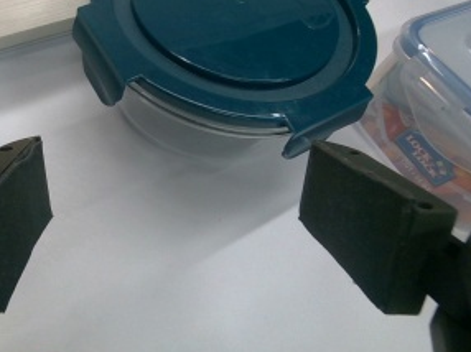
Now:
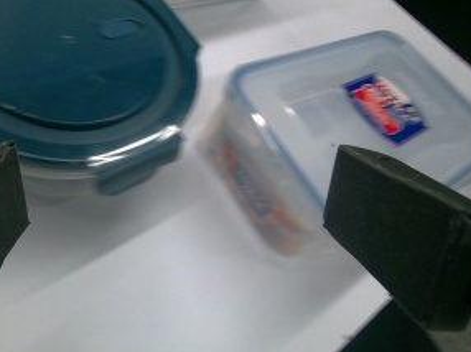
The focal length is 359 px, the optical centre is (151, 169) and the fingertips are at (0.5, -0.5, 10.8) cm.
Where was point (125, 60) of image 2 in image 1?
[296, 17]
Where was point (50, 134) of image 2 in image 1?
[237, 92]
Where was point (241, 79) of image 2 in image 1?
[420, 31]
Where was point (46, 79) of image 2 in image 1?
[225, 38]
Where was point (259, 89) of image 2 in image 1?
[443, 40]
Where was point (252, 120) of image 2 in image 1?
[438, 75]
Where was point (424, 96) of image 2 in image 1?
out of view
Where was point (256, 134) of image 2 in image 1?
[444, 90]
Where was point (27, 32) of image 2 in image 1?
out of view
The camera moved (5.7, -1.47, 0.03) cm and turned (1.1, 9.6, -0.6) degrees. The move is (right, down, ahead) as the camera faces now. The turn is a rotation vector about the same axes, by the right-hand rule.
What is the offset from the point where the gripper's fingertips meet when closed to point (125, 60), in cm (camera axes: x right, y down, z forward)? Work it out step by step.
In image 1: (296, 17)
Lens distortion: small
With the camera's turn undone = (296, 17) rotated by (-1.1, -9.6, 0.6) degrees = (231, 34)
Parallax in x = 231 - 125 = 106 px
Pixels from centre = 231 - 151 = 80 px
Depth = (focal length · move right - pixels from centre · move ahead) / parallax = (359 · 5.7 - 80 · 0.03) / 106 = (2046.3 - 2.4) / 106 = 2043.9 / 106 = 19.3 cm
Right of the camera = (x - centre x) · depth / focal length = (125 - 151) · 19.3 / 359 = -1.4 cm
Down from the camera = (y - centre y) · depth / focal length = (60 - 169) · 19.3 / 359 = -5.9 cm
Offset = (right, down, depth) - fingertips = (-1.4, -5.9, 19.3) - (0.5, -0.5, 10.8) = (-1.9, -5.4, 8.5) cm
Between the fingers? no
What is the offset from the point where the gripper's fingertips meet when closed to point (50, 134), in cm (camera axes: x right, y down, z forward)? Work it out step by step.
In image 1: (237, 92)
Lens distortion: small
With the camera's turn undone = (237, 92) rotated by (-1.1, -9.6, 0.6) degrees = (176, 102)
Parallax in x = 176 - 50 = 126 px
Pixels from centre = 176 - 151 = 25 px
Depth = (focal length · move right - pixels from centre · move ahead) / parallax = (359 · 5.7 - 25 · 0.03) / 126 = (2046.3 - 0.75) / 126 = 2045.55 / 126 = 16.2 cm
Right of the camera = (x - centre x) · depth / focal length = (50 - 151) · 16.2 / 359 = -4.6 cm
Down from the camera = (y - centre y) · depth / focal length = (134 - 169) · 16.2 / 359 = -1.6 cm
Offset = (right, down, depth) - fingertips = (-4.6, -1.6, 16.2) - (0.5, -0.5, 10.8) = (-5.1, -1.1, 5.4) cm
Between the fingers? no
